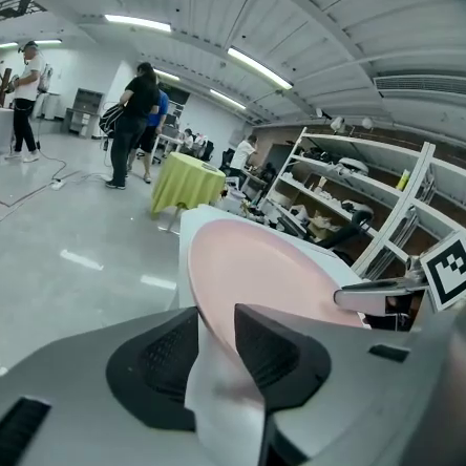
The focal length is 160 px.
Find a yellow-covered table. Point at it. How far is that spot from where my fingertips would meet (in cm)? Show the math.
Where the fingertips would meet: at (228, 298), depth ≈ 11.0 cm
Yellow-covered table: at (187, 183), depth ≈ 133.4 cm
Ahead = object depth − fingertip depth = 133.4 − 11.0 = 122.4 cm
Right of the fingertips ≈ -27.1 cm
Down from the fingertips ≈ -42.3 cm
Straight-line distance = √(ahead² + right² + down²) = √(122.4² + (-27.1)² + (-42.3)²) = 132.3 cm
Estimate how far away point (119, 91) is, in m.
3.441
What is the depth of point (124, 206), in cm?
165.4
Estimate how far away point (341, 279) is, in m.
0.360
